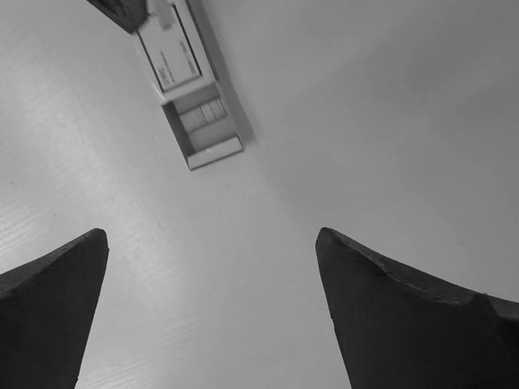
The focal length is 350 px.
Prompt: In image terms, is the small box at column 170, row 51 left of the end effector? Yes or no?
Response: Yes.

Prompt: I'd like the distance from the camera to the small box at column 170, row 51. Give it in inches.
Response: I'd say 7.9 inches.

